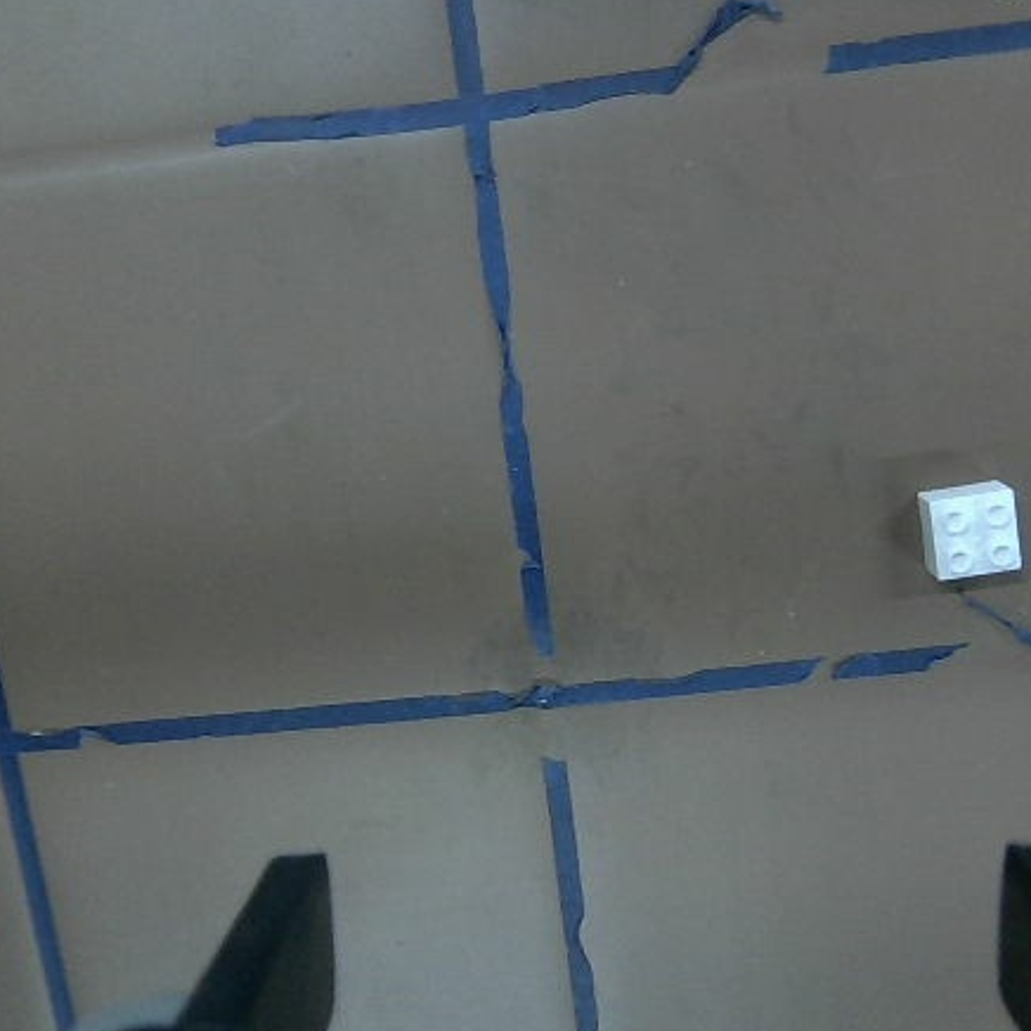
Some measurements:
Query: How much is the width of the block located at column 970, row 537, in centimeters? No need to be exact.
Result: 3 centimeters
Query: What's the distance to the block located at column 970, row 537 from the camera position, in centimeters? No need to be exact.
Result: 42 centimeters
